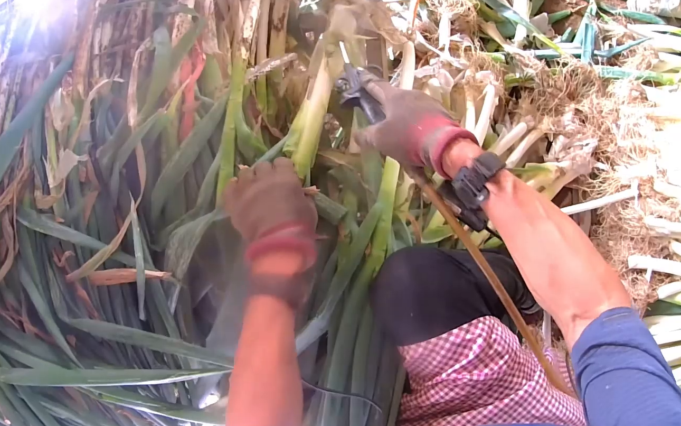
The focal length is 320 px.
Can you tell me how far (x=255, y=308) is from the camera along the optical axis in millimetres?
292

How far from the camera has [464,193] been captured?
293mm

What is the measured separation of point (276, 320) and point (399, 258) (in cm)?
15.7

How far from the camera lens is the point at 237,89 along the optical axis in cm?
40.7

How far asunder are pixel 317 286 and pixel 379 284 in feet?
0.390

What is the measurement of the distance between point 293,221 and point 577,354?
1.003ft

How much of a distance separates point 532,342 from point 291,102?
527mm

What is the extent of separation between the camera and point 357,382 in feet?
1.249

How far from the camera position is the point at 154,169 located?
0.411 metres

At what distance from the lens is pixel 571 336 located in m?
0.226

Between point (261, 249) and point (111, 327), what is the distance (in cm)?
22.0

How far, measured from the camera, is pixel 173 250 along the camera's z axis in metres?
0.368

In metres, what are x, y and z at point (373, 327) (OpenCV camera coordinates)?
(0.046, 0.150, 0.406)

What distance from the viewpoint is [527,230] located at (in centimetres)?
25.5

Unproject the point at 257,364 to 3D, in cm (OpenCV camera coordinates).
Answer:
(-7.4, 13.7, 26.3)

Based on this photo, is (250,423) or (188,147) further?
(188,147)

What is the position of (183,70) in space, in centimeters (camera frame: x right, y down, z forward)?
(-21.7, -20.7, 38.9)

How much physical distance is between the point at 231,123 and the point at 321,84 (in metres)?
0.152

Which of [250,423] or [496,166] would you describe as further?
[496,166]

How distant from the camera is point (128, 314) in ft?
1.305
